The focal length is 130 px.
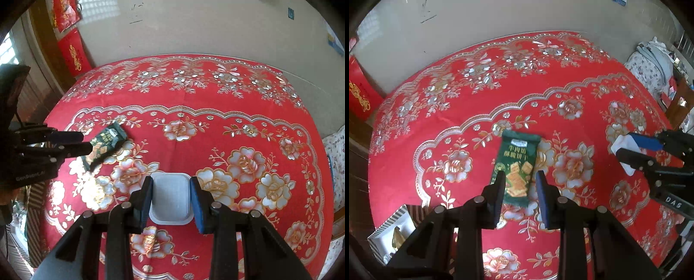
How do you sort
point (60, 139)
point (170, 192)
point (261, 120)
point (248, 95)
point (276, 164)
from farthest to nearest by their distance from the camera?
point (248, 95) > point (261, 120) > point (276, 164) > point (60, 139) > point (170, 192)

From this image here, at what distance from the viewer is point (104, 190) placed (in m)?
0.167

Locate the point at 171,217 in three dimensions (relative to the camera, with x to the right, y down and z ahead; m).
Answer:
(0.000, 0.060, 0.100)

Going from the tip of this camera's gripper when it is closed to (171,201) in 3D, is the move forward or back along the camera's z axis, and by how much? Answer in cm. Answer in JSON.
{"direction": "back", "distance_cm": 2.7}

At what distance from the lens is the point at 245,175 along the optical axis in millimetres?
155

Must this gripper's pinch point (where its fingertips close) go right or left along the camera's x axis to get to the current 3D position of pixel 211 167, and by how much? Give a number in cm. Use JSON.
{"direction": "right", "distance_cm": 5.3}

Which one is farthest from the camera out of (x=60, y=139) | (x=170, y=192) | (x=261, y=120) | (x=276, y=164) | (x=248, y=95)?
(x=248, y=95)

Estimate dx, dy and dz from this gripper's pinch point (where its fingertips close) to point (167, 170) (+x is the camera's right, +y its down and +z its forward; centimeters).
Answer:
(-0.5, -0.3, 4.5)

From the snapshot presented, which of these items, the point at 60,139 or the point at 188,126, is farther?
the point at 188,126

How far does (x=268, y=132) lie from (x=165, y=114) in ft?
0.614

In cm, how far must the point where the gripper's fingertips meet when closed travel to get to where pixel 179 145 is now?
7.4

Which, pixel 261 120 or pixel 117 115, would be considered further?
pixel 117 115

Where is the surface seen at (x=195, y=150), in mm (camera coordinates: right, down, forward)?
(34, 8, 185)

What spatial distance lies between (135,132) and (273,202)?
0.238m

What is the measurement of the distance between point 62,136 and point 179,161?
0.168 meters

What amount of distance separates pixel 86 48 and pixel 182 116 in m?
0.591

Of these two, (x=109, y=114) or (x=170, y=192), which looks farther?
(x=109, y=114)

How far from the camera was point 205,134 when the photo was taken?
0.199 meters

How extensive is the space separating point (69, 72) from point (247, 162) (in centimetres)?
85.6

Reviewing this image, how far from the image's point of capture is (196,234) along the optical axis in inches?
4.96

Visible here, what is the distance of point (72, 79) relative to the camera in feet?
1.724

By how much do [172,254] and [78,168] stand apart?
0.200 metres

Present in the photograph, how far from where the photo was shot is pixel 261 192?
0.137m

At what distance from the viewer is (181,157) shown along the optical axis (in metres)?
0.182

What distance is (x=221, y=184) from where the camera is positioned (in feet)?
0.505

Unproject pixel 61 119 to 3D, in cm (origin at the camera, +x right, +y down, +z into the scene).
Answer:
(-32.1, -7.7, 28.7)

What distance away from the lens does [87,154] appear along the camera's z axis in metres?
0.153
